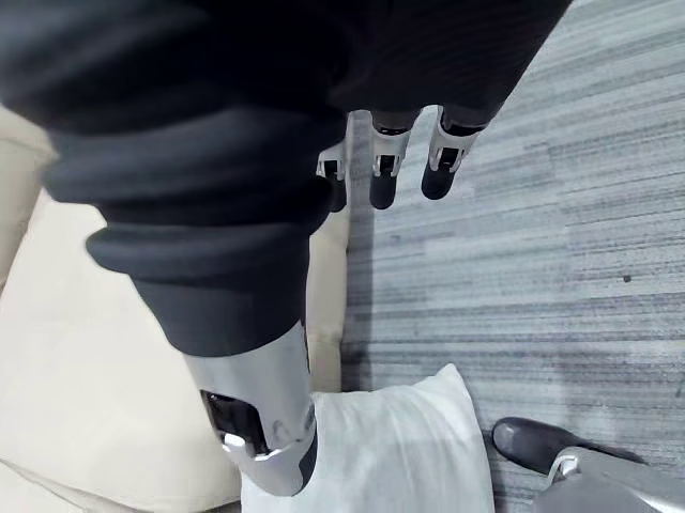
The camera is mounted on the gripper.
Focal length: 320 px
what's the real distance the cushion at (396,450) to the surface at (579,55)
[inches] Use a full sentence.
Measured point to point, the cushion at (396,450) and the surface at (579,55) are 33.5 in apart.
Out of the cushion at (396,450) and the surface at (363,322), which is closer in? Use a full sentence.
Of the surface at (363,322) and the cushion at (396,450), the one nearer the lens is the cushion at (396,450).
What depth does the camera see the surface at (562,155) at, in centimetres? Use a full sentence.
Looking through the camera, the surface at (562,155) is about 61.5 cm away.
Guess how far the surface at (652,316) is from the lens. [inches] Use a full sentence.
From the lens, the surface at (652,316) is about 19.0 in away.
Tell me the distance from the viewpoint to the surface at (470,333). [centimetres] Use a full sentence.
The range from the camera to the surface at (470,333) is 58.4 cm.
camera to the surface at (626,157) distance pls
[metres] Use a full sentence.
The surface at (626,157) is at a depth of 0.566 m.
